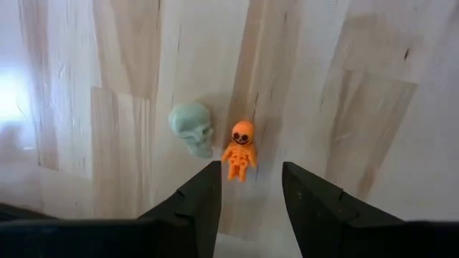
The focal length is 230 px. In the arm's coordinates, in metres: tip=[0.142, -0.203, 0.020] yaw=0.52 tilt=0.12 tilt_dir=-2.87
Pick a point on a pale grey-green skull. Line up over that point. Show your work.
Pale grey-green skull: pixel (193, 130)
Going straight down, the gripper lands at: (254, 154)
Gap right in the image ~ -0.034 m
Gap up in the image ~ 0.014 m
Image right, in the arm's axes = (cos(yaw), sin(yaw)) = (cos(0.52), sin(0.52)) = (0.868, 0.497)
Image up, in the arm's axes = (-sin(yaw), cos(yaw)) = (-0.497, 0.868)
Move = gap right * image right + gap up * image up = -0.034 * (0.868, 0.497) + 0.014 * (-0.497, 0.868) = (-0.036, -0.005) m
Goal = tip + move = (0.142, -0.203) + (-0.036, -0.005) = (0.106, -0.208) m
Length of the move = sqrt((-0.036)**2 + (-0.005)**2) = 0.036 m
Already lined up (within 0.02 m)? 0.036 >= 0.02, so no
